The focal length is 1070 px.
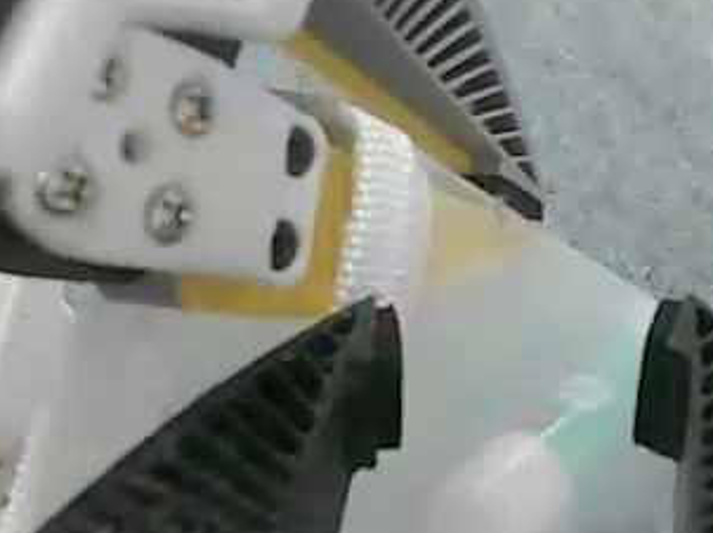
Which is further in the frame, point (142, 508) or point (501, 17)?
point (501, 17)

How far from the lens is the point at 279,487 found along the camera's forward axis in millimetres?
103

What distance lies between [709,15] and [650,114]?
4.7 cm

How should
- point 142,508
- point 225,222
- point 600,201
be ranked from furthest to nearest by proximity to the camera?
point 600,201, point 225,222, point 142,508

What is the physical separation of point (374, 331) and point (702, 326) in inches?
1.51

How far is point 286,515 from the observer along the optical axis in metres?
0.101

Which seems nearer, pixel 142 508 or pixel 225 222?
pixel 142 508

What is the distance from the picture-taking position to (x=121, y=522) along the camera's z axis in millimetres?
100

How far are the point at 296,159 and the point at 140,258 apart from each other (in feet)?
0.092

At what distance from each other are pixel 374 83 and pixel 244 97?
0.151 feet

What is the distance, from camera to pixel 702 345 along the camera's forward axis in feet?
0.386

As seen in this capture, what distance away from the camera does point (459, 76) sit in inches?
6.43

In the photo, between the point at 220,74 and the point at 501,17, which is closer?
the point at 220,74

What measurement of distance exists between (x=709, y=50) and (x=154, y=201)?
0.298 metres

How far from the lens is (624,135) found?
0.357 metres

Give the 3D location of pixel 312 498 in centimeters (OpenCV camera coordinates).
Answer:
(-0.4, 2.3, 11.0)

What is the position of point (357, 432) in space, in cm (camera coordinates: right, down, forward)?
(0.0, 1.9, 12.4)

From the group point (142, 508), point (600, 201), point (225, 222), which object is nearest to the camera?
point (142, 508)

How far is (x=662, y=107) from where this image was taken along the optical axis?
359mm

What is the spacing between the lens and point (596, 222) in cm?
34.7

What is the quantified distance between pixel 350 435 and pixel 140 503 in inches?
1.06

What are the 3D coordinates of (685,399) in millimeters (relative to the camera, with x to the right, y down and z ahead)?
(35, 14, 114)

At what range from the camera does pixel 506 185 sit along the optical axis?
7.49 inches
